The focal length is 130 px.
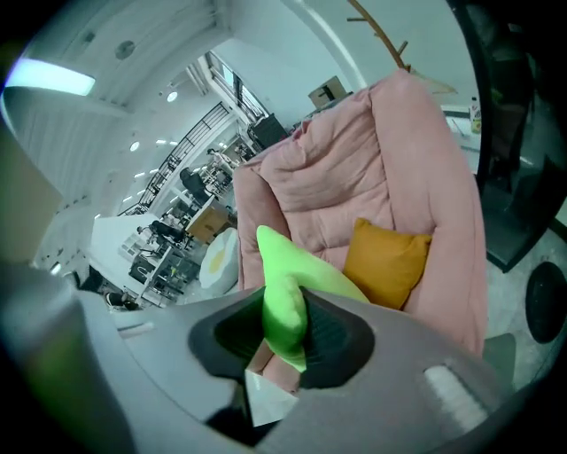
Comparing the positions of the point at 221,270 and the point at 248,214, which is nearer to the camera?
the point at 248,214

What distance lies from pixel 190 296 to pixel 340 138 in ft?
10.07

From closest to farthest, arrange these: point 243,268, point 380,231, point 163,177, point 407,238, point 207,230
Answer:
point 407,238 → point 380,231 → point 243,268 → point 207,230 → point 163,177

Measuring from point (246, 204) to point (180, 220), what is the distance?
375.5 centimetres

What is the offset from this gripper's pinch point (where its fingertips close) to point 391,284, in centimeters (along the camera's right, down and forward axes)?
(21.5, 6.8, 9.7)

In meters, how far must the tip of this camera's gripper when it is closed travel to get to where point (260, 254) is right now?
0.36

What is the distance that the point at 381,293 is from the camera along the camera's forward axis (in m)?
0.22

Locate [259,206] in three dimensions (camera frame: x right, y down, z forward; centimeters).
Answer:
(-8.4, -5.3, 45.6)

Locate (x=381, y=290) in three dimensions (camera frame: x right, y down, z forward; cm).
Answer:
(19.7, 13.9, 21.6)

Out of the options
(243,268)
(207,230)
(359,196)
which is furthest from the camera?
(207,230)

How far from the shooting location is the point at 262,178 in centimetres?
46.0

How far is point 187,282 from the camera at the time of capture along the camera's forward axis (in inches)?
96.53

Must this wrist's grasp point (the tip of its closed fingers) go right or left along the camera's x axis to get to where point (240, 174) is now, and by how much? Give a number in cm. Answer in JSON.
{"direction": "left", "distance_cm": 15.6}

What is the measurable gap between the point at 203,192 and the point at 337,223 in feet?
7.84

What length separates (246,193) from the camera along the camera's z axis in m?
0.46

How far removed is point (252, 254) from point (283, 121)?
2903 millimetres

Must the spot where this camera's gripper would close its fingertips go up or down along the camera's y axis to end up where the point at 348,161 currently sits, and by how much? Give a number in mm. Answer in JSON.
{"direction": "up", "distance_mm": 198}

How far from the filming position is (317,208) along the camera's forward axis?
0.41m

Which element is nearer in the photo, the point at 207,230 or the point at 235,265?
the point at 235,265

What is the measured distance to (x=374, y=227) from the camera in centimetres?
28.5

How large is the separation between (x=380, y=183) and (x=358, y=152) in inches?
3.59

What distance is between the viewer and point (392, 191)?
10.09 inches

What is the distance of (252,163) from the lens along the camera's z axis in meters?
0.47

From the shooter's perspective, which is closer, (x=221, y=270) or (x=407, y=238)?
(x=407, y=238)

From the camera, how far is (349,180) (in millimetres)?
313

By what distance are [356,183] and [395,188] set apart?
0.10m

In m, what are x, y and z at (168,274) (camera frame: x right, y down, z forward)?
(-2.580, 1.191, 2.351)
